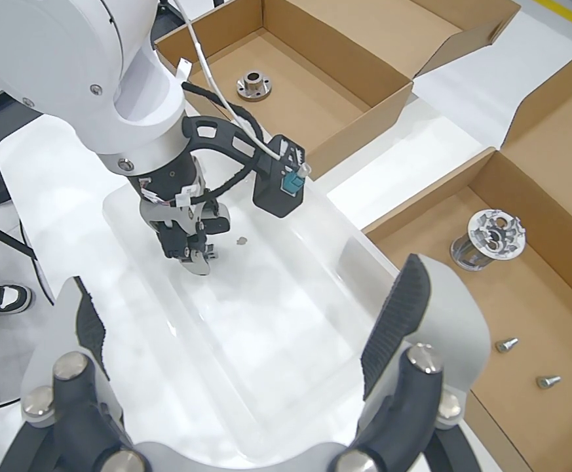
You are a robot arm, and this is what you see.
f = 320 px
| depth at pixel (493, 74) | 125.9 centimetres |
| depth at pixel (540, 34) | 131.1 centimetres |
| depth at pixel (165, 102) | 20.2 centimetres |
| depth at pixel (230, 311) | 36.3 centimetres |
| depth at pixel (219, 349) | 34.5 centimetres |
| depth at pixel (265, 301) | 36.7 centimetres |
